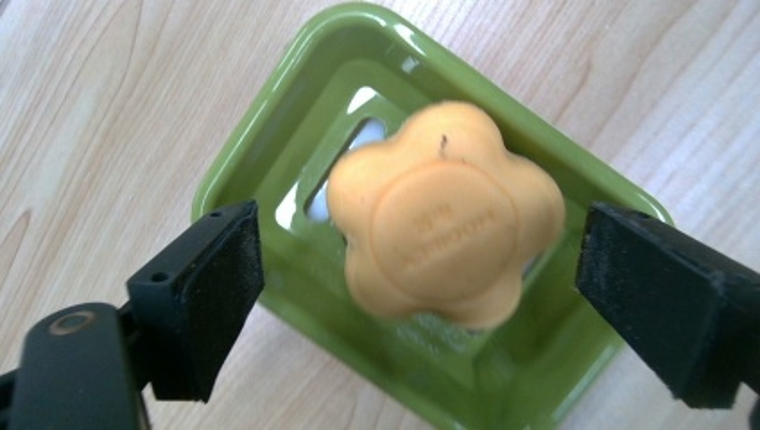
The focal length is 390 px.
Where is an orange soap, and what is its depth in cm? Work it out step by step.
Pixel: (447, 214)
Endpoints: (360, 149), (518, 302)
Span in the image = √((518 − 360)² + (302 − 149)²) = 220 px
True span ≈ 6.1 cm
Depth = focal length × true span ÷ span in the image = 390 × 6.1 ÷ 220 = 10.8 cm
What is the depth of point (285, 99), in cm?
12.1
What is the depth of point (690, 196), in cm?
14.4
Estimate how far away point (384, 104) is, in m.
0.135
